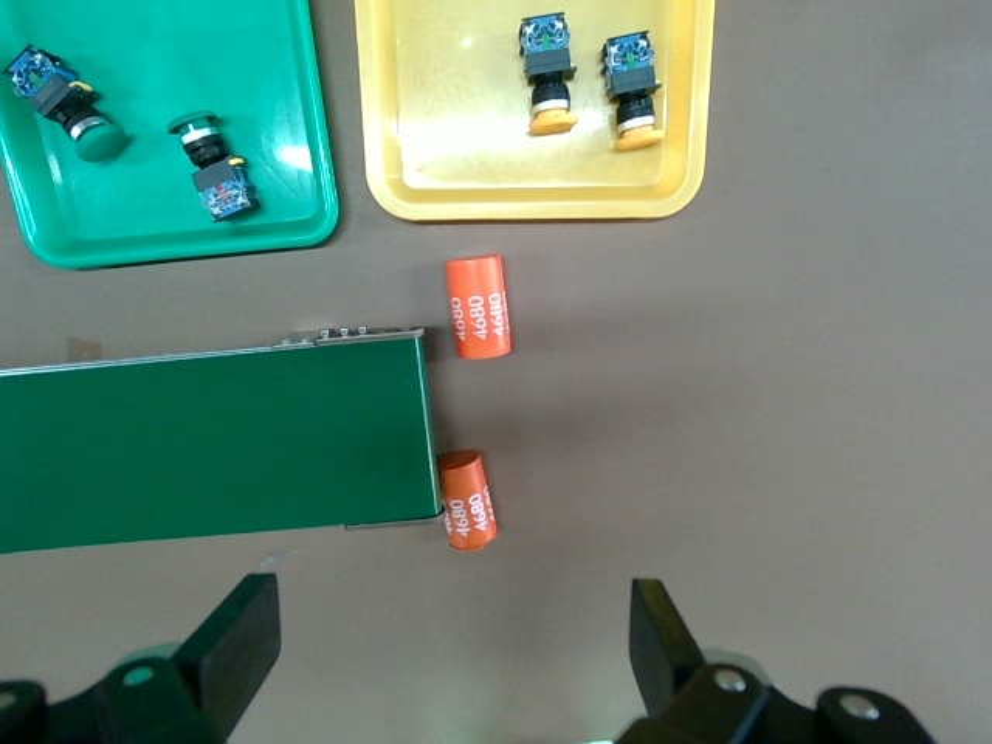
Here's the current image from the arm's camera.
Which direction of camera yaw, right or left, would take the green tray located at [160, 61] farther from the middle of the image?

Right.

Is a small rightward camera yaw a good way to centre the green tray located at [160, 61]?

No.

